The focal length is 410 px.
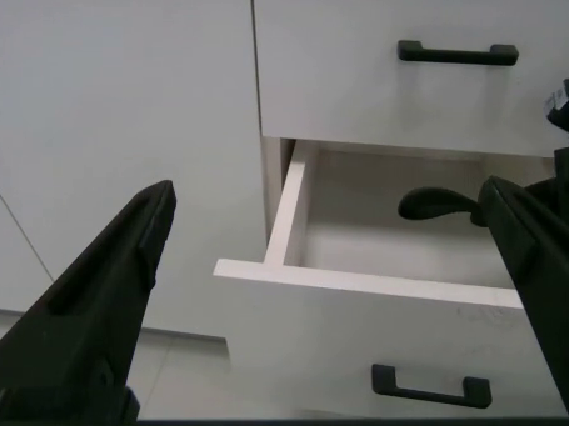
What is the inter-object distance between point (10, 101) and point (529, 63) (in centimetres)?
53.1

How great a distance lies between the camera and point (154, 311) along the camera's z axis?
679mm

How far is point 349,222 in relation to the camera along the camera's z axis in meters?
0.575

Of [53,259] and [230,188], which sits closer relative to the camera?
[230,188]

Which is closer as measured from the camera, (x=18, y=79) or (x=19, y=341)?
(x=19, y=341)

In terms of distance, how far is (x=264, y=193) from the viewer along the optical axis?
0.490 metres

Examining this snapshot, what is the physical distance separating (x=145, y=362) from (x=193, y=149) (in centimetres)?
47.1

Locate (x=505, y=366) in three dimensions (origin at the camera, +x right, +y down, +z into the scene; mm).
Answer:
(186, 129, 332)

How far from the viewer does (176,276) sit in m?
0.610

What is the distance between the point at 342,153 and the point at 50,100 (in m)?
0.410

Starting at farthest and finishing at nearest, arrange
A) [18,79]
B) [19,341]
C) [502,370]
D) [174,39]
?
[18,79] > [174,39] > [502,370] > [19,341]

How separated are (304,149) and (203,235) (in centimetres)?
18.3

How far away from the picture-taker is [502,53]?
0.340m

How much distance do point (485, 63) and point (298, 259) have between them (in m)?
0.269

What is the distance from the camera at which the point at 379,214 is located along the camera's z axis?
587 millimetres

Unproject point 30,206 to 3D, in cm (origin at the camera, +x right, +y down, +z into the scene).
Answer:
(-34.1, -0.8, 56.6)

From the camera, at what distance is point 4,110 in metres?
0.474

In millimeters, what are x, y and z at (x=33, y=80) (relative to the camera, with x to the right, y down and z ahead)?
(-264, -139, 443)

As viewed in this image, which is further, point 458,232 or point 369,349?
point 458,232

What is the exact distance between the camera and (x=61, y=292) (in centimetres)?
8.5

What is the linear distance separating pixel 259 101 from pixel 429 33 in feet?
0.563

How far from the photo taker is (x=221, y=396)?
707 mm

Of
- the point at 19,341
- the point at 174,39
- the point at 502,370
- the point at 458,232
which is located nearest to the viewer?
the point at 19,341
